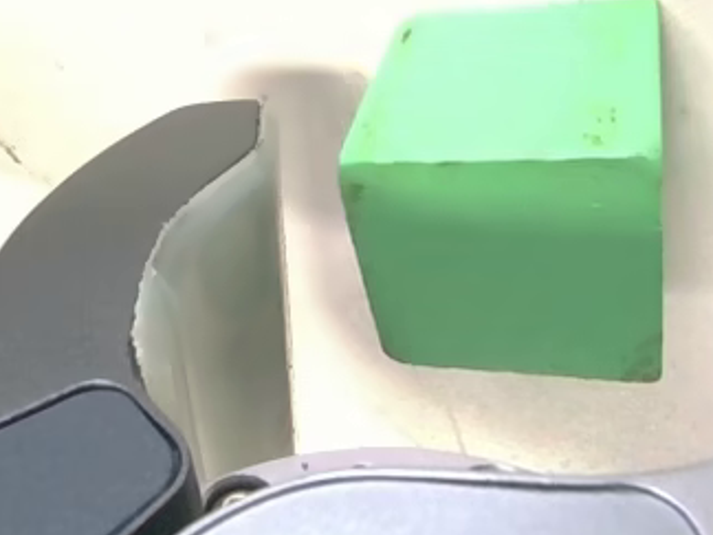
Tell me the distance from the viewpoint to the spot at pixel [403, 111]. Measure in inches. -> The depth is 4.4 in.
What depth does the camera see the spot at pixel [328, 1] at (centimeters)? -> It's roughly 14.1 cm from the lens.
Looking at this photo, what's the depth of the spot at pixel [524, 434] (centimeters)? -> Its depth is about 20.7 cm.
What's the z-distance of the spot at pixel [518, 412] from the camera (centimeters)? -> Roughly 20.2 cm from the viewpoint.
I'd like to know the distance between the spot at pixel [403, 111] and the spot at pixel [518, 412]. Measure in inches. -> Somewhere around 4.3 in.
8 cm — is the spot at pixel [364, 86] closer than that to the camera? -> No
